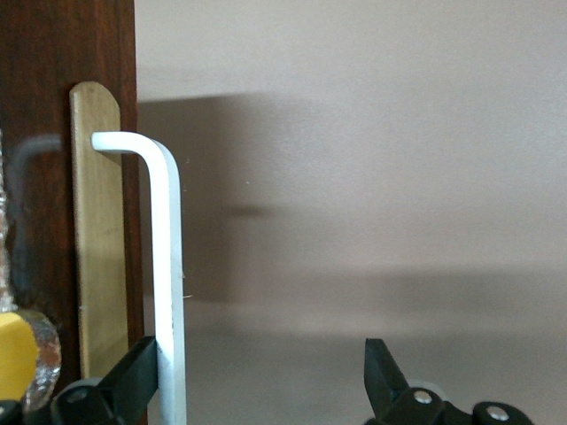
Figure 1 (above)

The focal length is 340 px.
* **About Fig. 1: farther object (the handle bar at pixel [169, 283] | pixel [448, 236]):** pixel [448, 236]
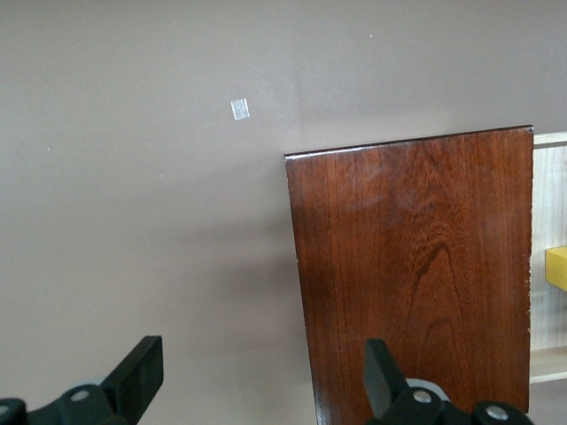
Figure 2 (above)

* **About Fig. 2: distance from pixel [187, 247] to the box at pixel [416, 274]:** 371 mm
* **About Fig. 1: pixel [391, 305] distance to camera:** 268 mm
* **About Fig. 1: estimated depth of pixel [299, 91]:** 270 mm
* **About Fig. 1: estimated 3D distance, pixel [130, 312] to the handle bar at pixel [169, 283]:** 54 mm
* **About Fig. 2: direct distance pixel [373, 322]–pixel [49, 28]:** 617 mm
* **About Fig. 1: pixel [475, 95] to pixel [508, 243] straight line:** 112 mm
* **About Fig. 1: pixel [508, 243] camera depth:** 251 mm
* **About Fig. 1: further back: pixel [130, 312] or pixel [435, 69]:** pixel [435, 69]
